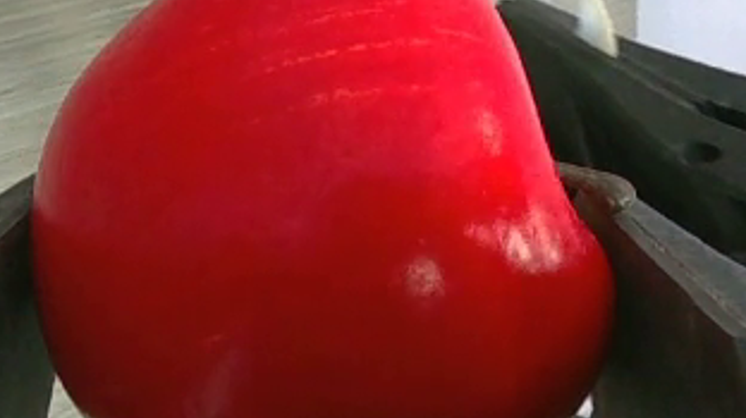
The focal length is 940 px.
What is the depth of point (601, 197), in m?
0.132
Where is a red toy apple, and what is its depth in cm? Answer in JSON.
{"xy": [326, 283], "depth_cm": 9.6}
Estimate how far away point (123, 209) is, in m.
0.101
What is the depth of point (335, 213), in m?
0.097
